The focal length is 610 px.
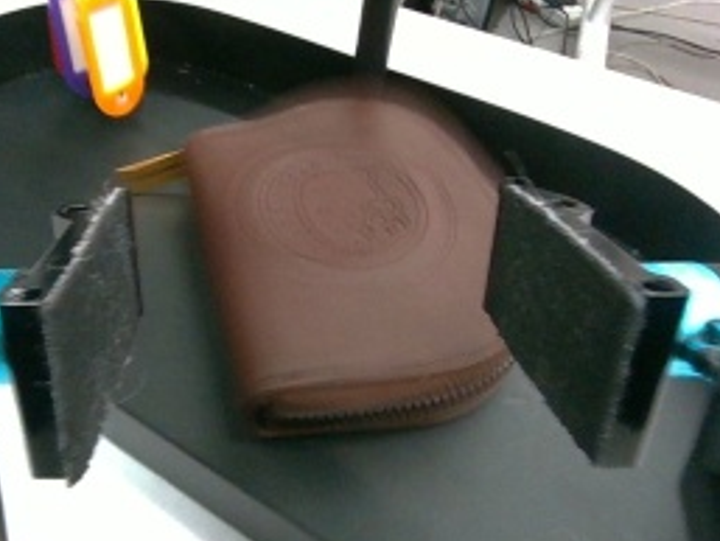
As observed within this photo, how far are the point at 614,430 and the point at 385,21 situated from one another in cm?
15.2

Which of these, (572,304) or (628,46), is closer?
(572,304)

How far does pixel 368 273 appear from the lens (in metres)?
0.159

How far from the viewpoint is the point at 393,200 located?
177 millimetres

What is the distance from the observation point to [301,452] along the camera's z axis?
6.06 inches

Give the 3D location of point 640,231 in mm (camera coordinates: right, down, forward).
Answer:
(86, -12, 206)

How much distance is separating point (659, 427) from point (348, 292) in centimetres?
9.1

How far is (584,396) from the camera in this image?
8.8 centimetres

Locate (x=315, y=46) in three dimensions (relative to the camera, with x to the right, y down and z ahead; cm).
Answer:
(-1.7, -8.3, 22.4)

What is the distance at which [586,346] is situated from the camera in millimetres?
86

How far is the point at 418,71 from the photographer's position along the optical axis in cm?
30.2

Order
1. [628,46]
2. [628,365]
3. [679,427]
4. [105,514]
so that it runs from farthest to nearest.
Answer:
[628,46]
[679,427]
[105,514]
[628,365]

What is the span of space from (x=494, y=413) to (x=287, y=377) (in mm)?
62

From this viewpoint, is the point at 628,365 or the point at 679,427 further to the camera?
the point at 679,427

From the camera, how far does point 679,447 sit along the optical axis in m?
0.171

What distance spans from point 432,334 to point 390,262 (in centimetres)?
2.4

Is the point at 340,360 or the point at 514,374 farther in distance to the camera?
the point at 514,374

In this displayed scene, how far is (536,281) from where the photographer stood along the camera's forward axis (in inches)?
3.90

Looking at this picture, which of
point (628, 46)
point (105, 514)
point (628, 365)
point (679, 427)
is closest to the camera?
point (628, 365)

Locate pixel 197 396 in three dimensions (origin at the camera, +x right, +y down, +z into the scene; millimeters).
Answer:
(-44, 34, 160)

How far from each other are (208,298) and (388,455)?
0.230 ft

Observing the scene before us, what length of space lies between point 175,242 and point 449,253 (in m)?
0.089

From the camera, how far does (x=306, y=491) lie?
0.485 feet
